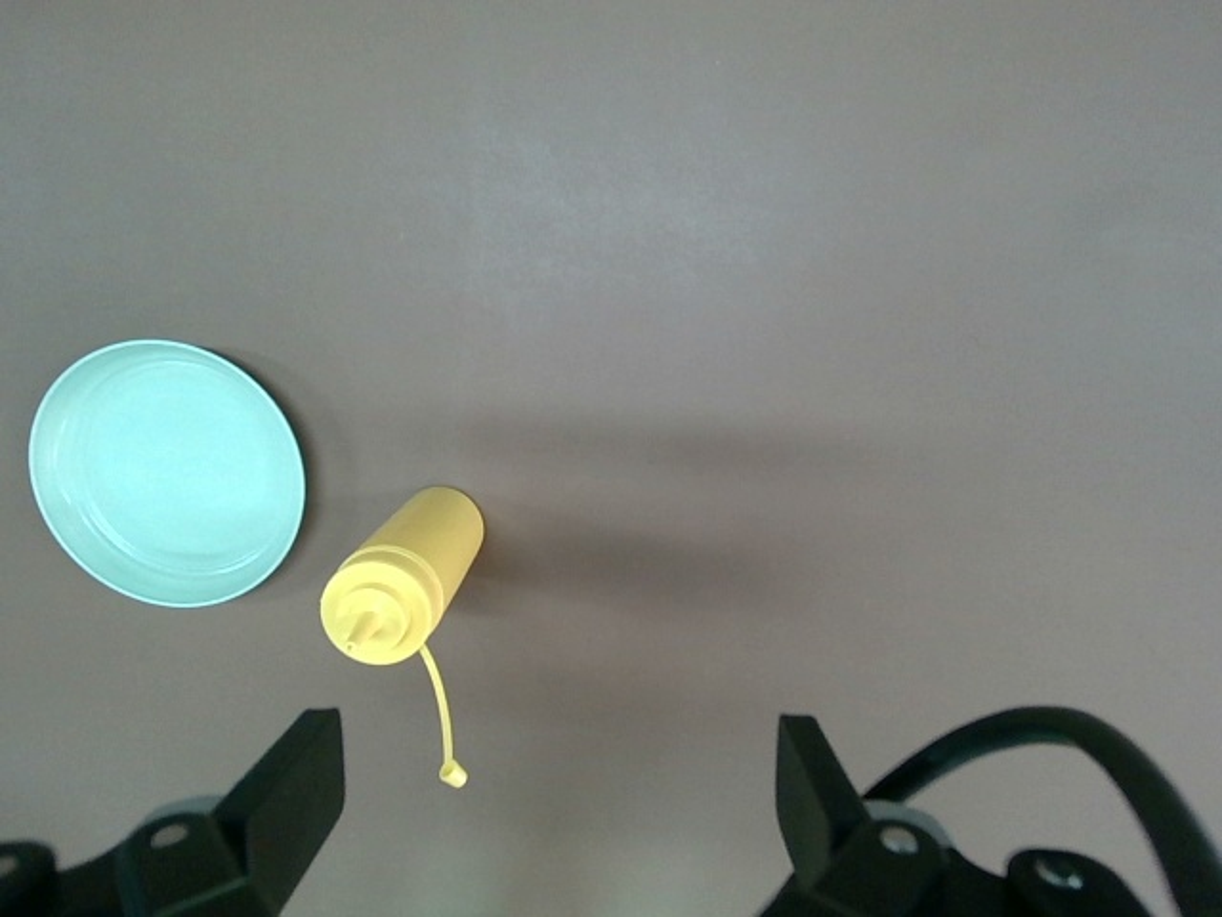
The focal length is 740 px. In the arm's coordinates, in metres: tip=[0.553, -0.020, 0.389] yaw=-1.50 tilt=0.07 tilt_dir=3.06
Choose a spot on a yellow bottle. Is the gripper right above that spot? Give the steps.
Yellow bottle: pixel (388, 597)
Where the gripper would land: (601, 446)
Error right in the image ≈ -0.111 m
Error up in the image ≈ -0.051 m
Image right, in the arm's axes = (cos(yaw), sin(yaw)) = (cos(-1.50), sin(-1.50)) = (0.071, -0.997)
Image up, in the arm's axes = (-sin(yaw), cos(yaw)) = (0.997, 0.071)
Move = error right · image right + error up · image up = -0.111 · (0.071, -0.997) + (-0.051) · (0.997, 0.071) = (-0.059, 0.107) m
New position = tip + move = (0.553, -0.020) + (-0.059, 0.107) = (0.494, 0.087) m
Length of the move = √((-0.059)² + 0.107²) = 0.122 m
Lined up (within 0.02 m)? 0.122 ≥ 0.02, so no
